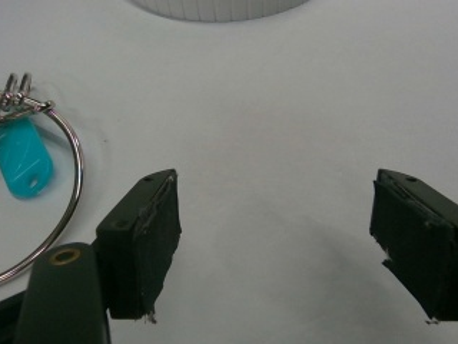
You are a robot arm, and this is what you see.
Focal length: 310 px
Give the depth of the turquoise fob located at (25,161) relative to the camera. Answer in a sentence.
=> The estimated depth of the turquoise fob located at (25,161) from the camera is 0.136 m.
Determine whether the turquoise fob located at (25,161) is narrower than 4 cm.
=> yep
